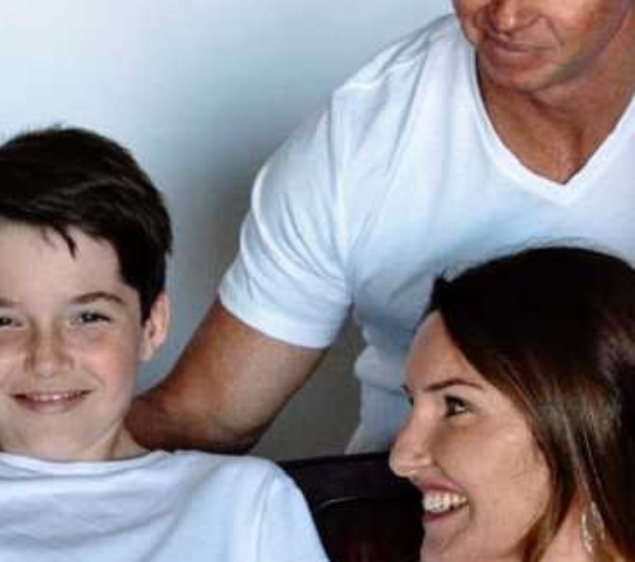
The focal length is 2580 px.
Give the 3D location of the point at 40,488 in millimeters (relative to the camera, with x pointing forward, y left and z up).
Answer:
(2355, 251, -189)

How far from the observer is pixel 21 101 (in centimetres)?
336

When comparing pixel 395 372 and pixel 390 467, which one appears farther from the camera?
pixel 395 372

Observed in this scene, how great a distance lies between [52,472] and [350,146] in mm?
589

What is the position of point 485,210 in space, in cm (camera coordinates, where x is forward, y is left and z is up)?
(273, -18, 8)

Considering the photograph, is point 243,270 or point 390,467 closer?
point 390,467

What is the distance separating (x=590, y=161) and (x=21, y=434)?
0.69m

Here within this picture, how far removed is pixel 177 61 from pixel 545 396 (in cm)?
122

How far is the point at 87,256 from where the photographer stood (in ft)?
7.79

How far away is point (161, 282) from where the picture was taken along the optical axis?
8.12 feet

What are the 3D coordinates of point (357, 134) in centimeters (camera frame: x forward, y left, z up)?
(278, -4, 16)

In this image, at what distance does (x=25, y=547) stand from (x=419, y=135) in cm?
70

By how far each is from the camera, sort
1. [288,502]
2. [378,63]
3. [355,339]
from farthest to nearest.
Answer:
[355,339]
[378,63]
[288,502]

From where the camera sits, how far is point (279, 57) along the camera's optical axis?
11.0 feet

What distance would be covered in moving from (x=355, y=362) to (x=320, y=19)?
45cm

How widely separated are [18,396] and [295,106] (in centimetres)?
109

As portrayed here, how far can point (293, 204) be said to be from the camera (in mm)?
2805

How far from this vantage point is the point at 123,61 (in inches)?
132

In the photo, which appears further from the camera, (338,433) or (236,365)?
(338,433)

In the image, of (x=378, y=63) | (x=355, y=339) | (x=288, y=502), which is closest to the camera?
(x=288, y=502)

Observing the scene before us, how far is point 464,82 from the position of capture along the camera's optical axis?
276 centimetres

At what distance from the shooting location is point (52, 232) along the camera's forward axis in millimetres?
2368

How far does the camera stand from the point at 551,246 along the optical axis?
2.43 m
